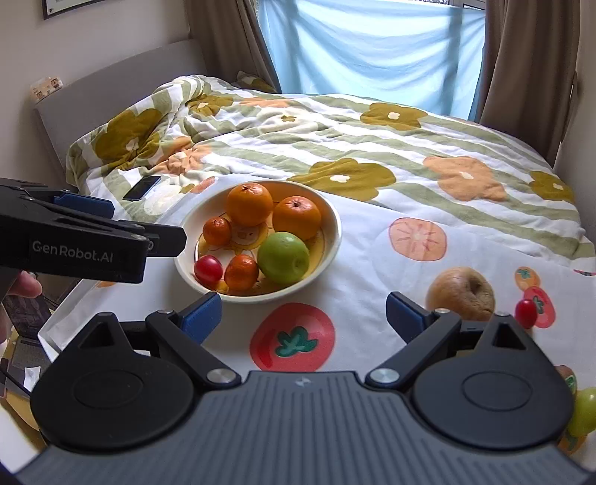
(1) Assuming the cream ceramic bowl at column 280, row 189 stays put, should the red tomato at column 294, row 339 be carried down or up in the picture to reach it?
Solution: up
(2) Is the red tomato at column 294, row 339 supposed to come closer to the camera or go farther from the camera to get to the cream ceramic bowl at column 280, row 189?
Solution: farther
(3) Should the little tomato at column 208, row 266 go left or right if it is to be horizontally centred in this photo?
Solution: right
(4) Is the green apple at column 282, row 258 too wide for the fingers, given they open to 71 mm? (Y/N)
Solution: N
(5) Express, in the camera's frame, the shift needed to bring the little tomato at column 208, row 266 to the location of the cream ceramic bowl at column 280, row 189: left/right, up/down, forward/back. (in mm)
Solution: right by 68 mm / up by 95 mm / forward by 103 mm
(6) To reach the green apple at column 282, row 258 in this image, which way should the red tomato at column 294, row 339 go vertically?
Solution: up
